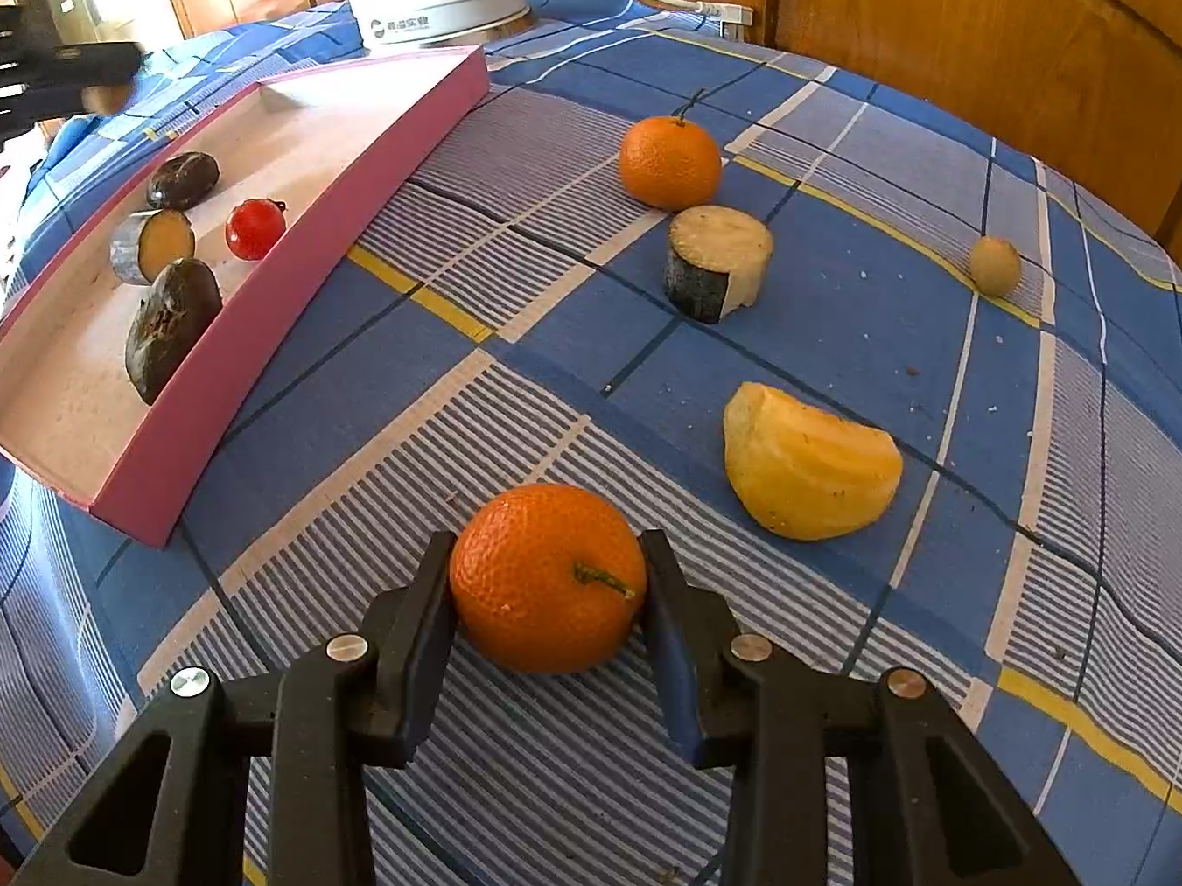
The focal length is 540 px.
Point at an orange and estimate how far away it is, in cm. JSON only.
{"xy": [546, 563], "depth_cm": 9.1}
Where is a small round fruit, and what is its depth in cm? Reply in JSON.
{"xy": [993, 263], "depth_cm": 16.1}
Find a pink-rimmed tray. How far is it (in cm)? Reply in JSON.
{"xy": [327, 141], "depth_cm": 26.4}
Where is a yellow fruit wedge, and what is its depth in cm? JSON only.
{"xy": [808, 472], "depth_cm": 10.9}
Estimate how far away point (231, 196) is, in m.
0.24
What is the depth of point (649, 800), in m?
0.09
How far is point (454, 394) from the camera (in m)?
0.15
